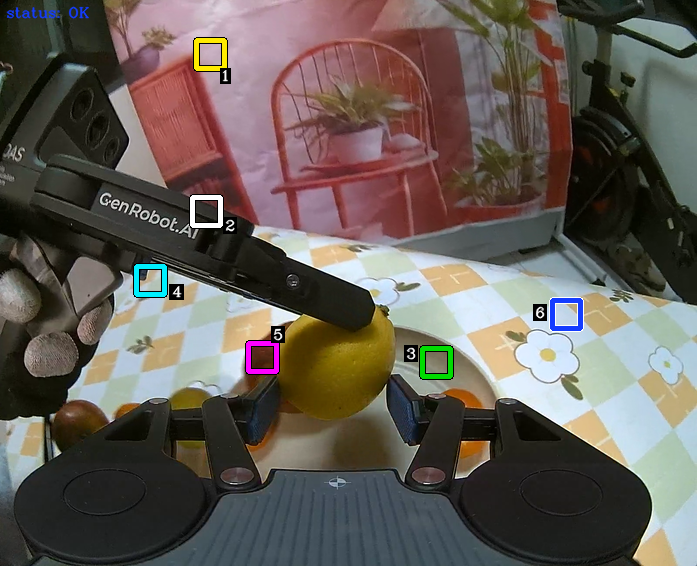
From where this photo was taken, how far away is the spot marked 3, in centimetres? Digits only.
21.8

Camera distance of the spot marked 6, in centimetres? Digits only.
23.7

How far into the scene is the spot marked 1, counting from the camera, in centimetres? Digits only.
56.2

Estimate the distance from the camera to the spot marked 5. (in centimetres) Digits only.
21.0

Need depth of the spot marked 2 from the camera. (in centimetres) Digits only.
7.9

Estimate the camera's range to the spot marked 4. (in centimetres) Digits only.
49.1

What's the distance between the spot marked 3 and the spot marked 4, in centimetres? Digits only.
48.0

